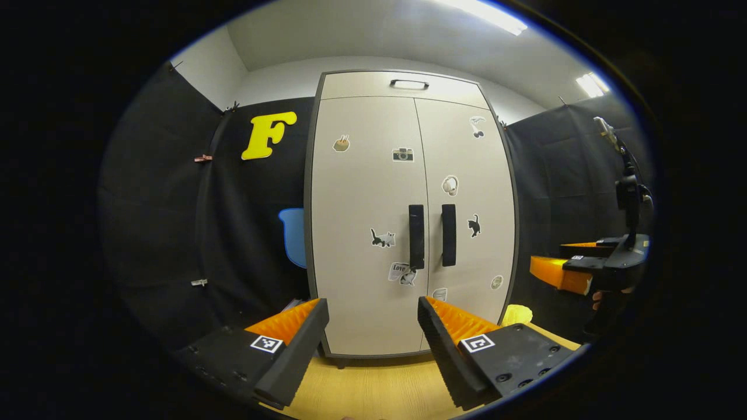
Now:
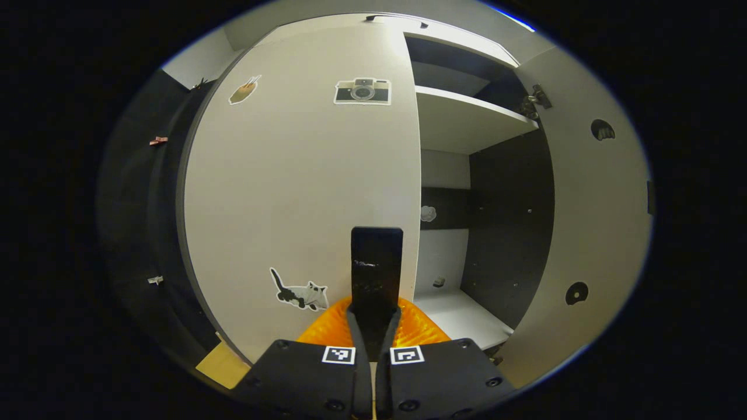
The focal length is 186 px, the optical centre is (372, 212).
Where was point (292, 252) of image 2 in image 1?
[381, 219]
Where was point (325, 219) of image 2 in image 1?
[395, 205]
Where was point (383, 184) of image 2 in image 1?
[415, 192]
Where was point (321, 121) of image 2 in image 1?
[389, 167]
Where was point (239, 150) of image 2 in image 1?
[352, 177]
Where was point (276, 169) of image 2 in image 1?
[373, 186]
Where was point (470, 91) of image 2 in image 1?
hidden
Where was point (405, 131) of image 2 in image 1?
[421, 171]
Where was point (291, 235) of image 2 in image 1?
[381, 212]
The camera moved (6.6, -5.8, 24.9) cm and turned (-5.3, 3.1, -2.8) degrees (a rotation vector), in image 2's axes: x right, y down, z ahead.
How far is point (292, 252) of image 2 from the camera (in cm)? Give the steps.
Match in image 1: (381, 219)
Lens distortion: too large to triangulate
Depth by eye ≈ 14.5 cm
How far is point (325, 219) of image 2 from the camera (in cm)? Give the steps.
Match in image 1: (395, 205)
Lens distortion: small
Without the rotation = (395, 205) rotated by (5.3, -3.1, 2.8) degrees = (386, 189)
Disparity in x = 386 - 325 = 61 px
Pixels from centre = 386 - 372 = 14 px
Depth = (focal length × move right - pixels from centre × move ahead) / disparity = (186 × 6.6 - 14 × 24.9) / 61 = (1227.6 - 348.6) / 61 = 879 / 61 = 14.4 cm
